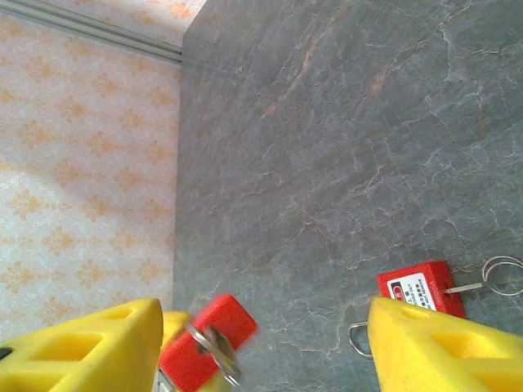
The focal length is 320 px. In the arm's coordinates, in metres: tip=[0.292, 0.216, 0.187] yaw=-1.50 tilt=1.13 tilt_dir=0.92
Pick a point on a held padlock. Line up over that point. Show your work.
Held padlock: pixel (208, 344)
Where the gripper would land: (518, 283)
Gap right in the image ≈ -0.037 m
Gap up in the image ≈ -0.016 m
Image right, in the arm's axes = (cos(yaw), sin(yaw)) = (cos(-1.50), sin(-1.50)) = (0.071, -0.997)
Image up, in the arm's axes = (-sin(yaw), cos(yaw)) = (0.997, 0.071)
Move = gap right · image right + gap up · image up = -0.037 · (0.071, -0.997) + (-0.016) · (0.997, 0.071) = (-0.019, 0.036) m
Goal = tip + move = (0.292, 0.216) + (-0.019, 0.036) = (0.273, 0.252) m
Distance to move = √((-0.019)² + 0.036²) = 0.041 m
Lined up before moving (within 0.02 m)? 0.041 ≥ 0.02, so no
